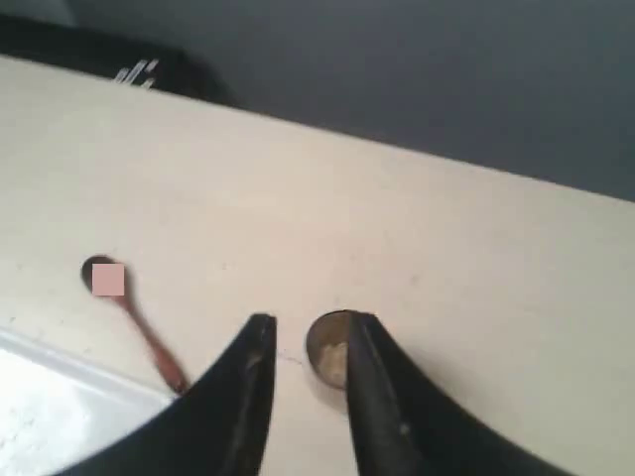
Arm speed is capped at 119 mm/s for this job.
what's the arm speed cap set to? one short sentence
The arm speed cap is 119 mm/s.
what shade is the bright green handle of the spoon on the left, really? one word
Reddish-brown
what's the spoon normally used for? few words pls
stirring or scooping food
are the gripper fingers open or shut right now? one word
Open
fingertips—the spoon seen at column 140, row 321 distance?
0.42 metres from the fingertips.
need to line the fingers up with the cup seen at column 326, row 347, which way, left or right?
right
how far till the fingertips are even with the cup seen at column 326, row 347
The cup seen at column 326, row 347 is 0.26 metres ahead.
